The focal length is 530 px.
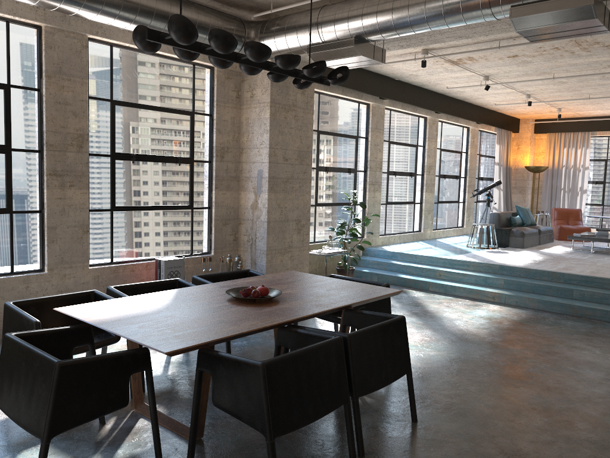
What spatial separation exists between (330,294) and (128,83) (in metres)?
3.70

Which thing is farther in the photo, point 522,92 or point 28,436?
point 522,92

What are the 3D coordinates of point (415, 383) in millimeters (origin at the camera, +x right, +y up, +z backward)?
(930, -1300, -4444)

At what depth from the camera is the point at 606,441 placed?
11.6 ft

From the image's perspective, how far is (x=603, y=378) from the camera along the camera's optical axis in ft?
15.5

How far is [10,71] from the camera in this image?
521 centimetres

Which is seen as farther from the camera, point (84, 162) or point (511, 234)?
point (511, 234)

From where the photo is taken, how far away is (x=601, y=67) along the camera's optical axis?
856 cm

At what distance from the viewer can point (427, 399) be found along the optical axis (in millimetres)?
4128

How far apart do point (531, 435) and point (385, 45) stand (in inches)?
180

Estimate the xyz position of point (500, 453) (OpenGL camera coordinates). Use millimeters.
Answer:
(1230, -1410, -3321)

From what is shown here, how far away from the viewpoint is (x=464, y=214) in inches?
530

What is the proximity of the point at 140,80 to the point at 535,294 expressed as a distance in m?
6.08

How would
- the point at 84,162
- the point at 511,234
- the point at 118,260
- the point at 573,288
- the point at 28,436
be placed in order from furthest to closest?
the point at 511,234 → the point at 573,288 → the point at 118,260 → the point at 84,162 → the point at 28,436

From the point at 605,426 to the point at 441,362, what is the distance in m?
1.51

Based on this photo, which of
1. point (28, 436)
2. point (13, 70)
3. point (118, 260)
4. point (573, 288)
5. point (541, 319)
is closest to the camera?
point (28, 436)

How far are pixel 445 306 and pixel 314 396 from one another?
4.79 m

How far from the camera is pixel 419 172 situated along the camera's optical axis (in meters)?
11.6

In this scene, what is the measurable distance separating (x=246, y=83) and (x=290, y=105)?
0.67 metres

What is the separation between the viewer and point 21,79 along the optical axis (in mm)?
5292

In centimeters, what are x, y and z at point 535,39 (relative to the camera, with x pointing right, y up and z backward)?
(215, 176, -491)

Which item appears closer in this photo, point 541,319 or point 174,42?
point 174,42

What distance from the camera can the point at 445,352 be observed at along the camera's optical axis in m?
5.30
